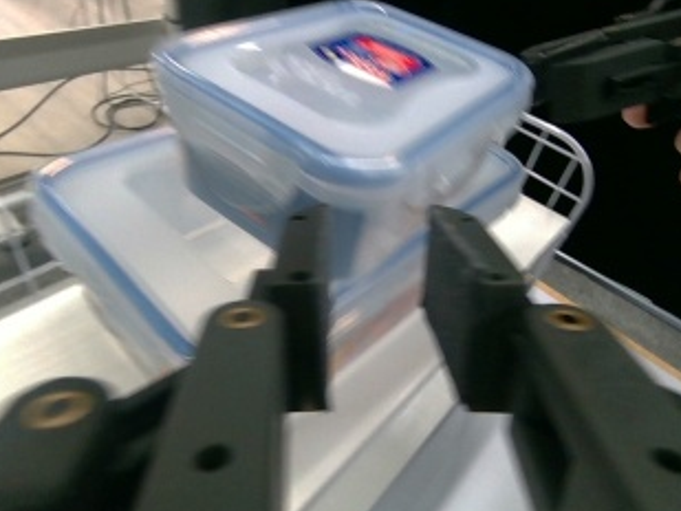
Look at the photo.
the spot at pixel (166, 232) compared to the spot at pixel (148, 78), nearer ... the spot at pixel (166, 232)
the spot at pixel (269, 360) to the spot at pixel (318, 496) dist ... 14 centimeters
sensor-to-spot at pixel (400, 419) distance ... 40 centimeters
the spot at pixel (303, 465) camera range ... 18 centimeters
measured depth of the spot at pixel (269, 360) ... 7 centimeters
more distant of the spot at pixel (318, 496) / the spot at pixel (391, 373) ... the spot at pixel (391, 373)
